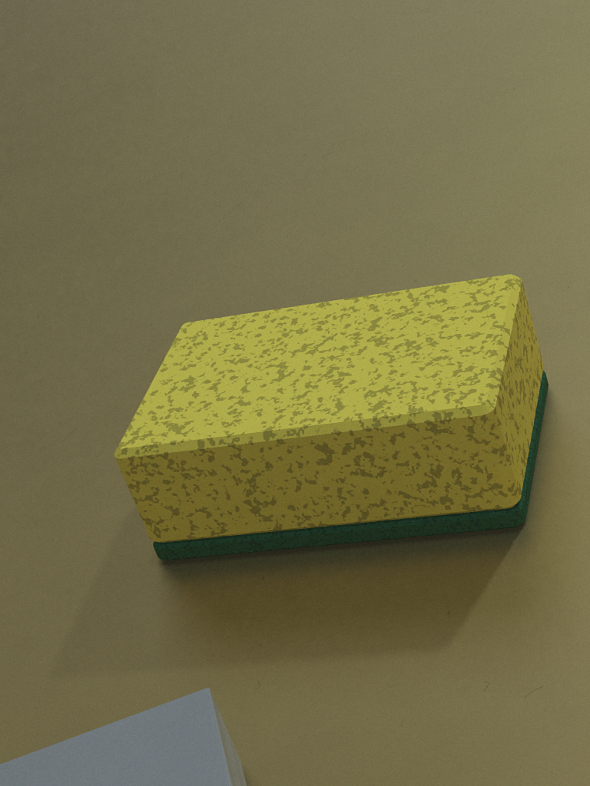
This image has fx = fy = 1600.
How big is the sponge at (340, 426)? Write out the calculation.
True span ≈ 13.1 cm
Edge pixels: (116, 460), (546, 395)
Apparent span = √((546 - 116)² + (460 - 395)²) = 435 px
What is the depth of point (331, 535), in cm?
45.3
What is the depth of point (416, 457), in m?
0.431
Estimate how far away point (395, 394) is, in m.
0.436
